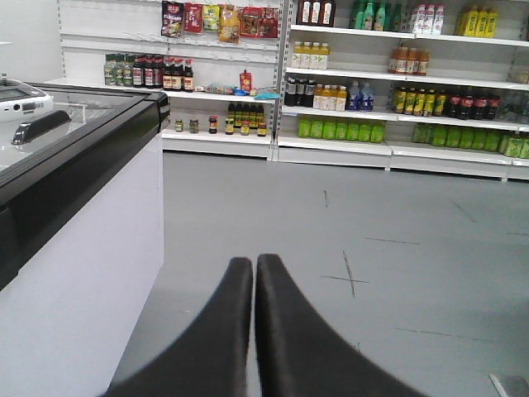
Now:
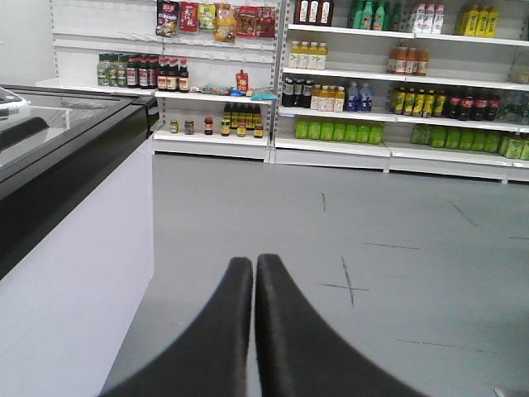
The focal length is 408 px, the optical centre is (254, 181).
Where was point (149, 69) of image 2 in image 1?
[154, 69]
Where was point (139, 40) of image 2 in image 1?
[144, 41]
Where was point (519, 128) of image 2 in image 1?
[519, 127]
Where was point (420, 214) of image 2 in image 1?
[420, 211]
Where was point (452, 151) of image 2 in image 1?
[452, 150]
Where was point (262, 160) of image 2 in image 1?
[265, 159]
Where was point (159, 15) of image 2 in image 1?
[165, 16]
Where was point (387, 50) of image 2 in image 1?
[388, 51]
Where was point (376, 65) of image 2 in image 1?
[377, 65]
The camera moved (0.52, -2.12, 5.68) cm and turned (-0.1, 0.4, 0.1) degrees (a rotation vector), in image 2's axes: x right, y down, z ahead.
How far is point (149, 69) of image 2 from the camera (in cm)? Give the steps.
In image 1: (154, 69)
Lens distortion: small
Corrected for the turn = (154, 69) rotated by (0.1, -0.4, -0.1) degrees = (151, 68)
Shift in x = 151 - 149 = 2 px, too small to triangulate
Depth: about 307.9 cm
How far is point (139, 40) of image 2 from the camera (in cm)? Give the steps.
In image 1: (144, 41)
Lens distortion: small
Corrected for the turn = (144, 41) rotated by (0.1, -0.4, -0.1) degrees = (141, 40)
Shift in x = 141 - 139 = 2 px, too small to triangulate
Depth: about 321.7 cm
